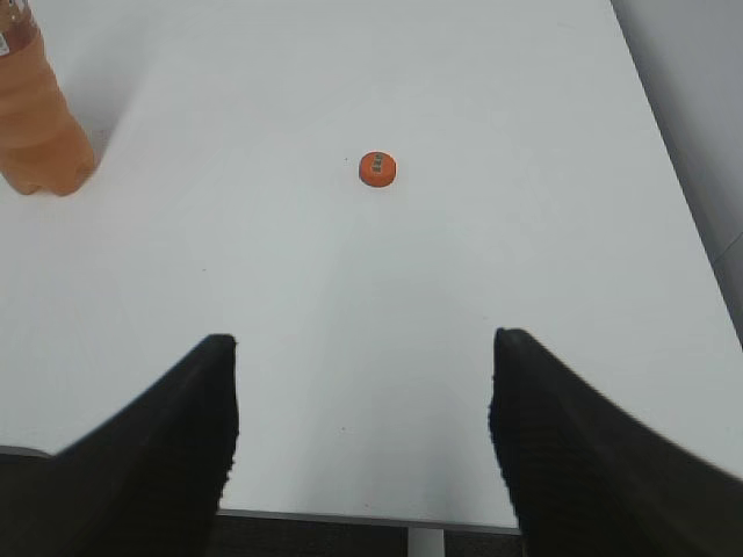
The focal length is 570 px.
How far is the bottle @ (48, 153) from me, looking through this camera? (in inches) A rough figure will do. The depth of the bottle @ (48, 153) is 16 in.
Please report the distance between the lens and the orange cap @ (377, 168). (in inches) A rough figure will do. The camera is separated from the orange cap @ (377, 168) by 17 in.
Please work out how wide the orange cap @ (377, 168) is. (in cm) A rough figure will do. The orange cap @ (377, 168) is approximately 3 cm in width.
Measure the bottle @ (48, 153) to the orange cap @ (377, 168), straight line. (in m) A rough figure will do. Straight-line distance, the bottle @ (48, 153) to the orange cap @ (377, 168): 0.23 m.
